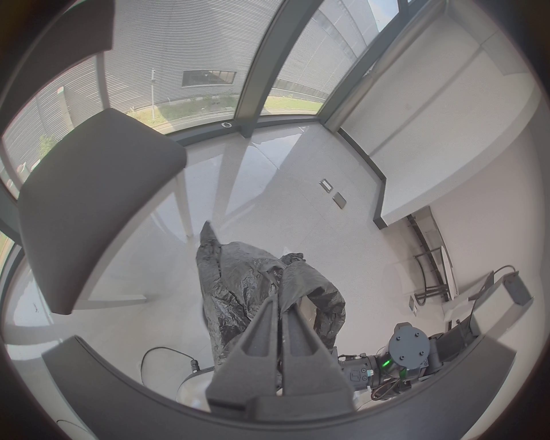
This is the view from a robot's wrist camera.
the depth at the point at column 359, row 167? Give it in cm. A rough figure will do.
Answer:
177
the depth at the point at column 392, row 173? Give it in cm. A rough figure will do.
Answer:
182
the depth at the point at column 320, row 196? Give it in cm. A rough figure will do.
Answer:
108
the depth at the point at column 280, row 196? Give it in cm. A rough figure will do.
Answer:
91
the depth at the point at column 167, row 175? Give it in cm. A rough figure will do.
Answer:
22
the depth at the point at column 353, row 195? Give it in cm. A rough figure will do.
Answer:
133
